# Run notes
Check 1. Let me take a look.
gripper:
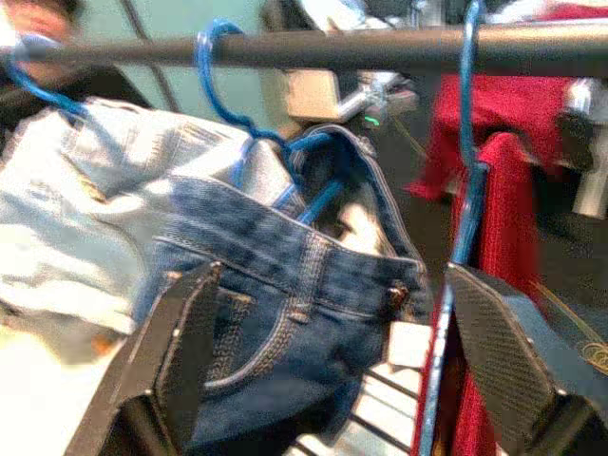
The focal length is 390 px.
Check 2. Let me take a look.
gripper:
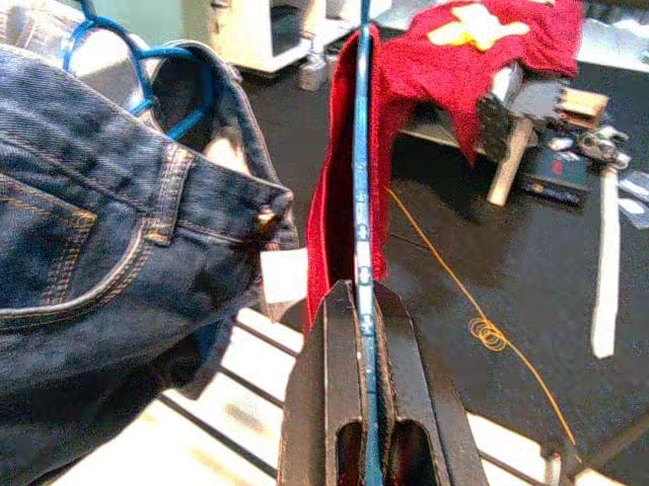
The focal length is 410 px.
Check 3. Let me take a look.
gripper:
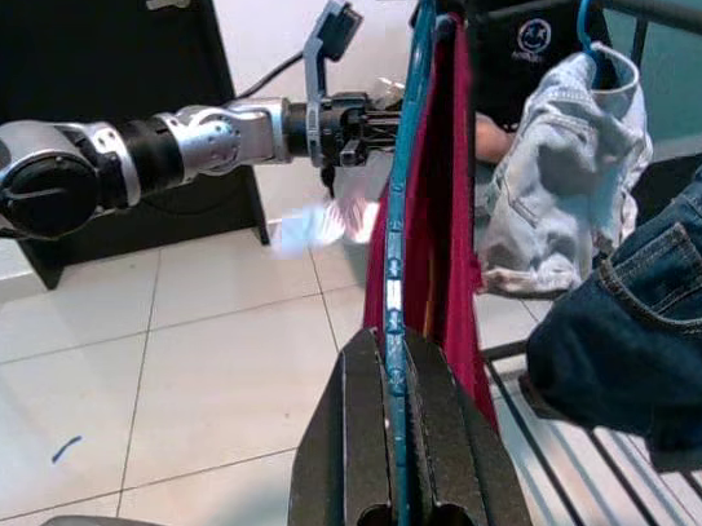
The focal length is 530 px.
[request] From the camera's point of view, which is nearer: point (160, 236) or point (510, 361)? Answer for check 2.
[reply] The nearer one is point (160, 236).
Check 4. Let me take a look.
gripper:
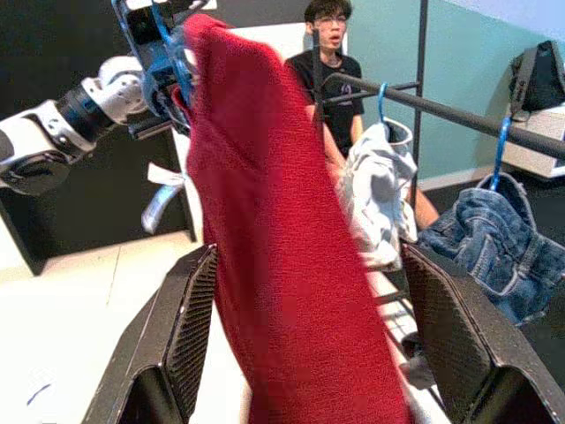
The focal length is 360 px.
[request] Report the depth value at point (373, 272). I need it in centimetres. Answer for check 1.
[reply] I'd say 22.4cm.
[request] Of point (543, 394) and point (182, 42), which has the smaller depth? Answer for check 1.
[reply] Point (543, 394), I think.
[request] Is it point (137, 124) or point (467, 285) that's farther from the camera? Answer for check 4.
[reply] Point (137, 124), by depth.
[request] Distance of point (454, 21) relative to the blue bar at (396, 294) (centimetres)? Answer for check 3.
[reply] Best guess: 14.4cm.
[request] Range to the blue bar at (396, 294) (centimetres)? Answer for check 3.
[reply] I'd estimate 10.3cm.
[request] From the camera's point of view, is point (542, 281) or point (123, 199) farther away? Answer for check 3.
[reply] Point (542, 281) is further.
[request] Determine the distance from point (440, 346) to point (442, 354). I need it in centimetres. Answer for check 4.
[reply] I'd say 0.2cm.
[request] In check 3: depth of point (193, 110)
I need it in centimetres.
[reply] Depth: 43.0cm.
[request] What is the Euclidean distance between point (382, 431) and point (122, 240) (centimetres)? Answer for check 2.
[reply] Close to 17.3cm.
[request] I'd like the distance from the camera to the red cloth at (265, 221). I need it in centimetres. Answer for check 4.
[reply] About 9.2cm.
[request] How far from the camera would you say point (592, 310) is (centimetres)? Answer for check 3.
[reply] Around 34.6cm.
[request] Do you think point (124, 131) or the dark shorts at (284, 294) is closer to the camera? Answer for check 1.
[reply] Going with the dark shorts at (284, 294).
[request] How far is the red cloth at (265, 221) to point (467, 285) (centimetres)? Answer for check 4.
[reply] Close to 5.0cm.
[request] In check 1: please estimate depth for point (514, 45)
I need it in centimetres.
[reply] The camera is 14.5cm from point (514, 45).
